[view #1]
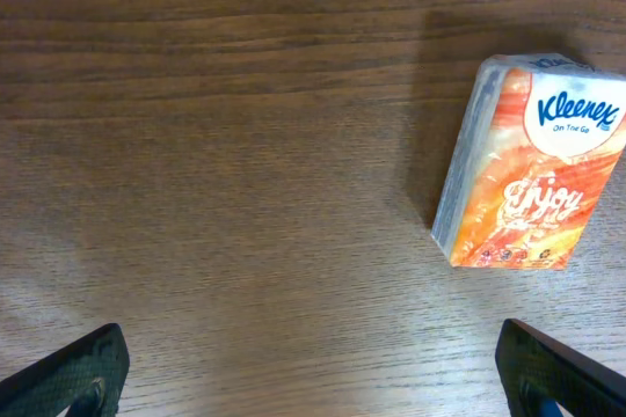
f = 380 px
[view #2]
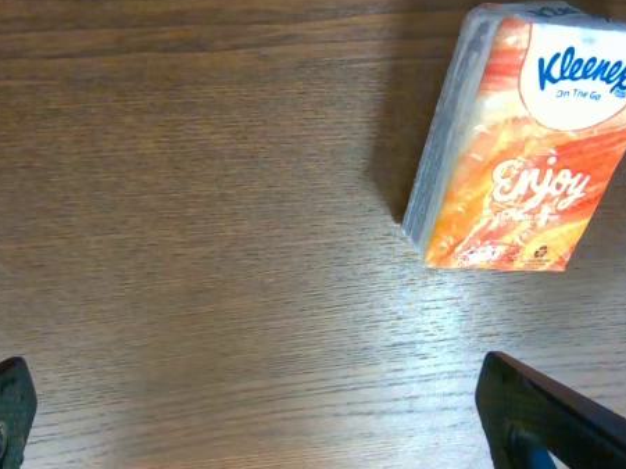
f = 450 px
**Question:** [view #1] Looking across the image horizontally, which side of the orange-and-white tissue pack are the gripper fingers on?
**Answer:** Left

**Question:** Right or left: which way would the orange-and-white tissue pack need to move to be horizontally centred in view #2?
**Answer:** Left

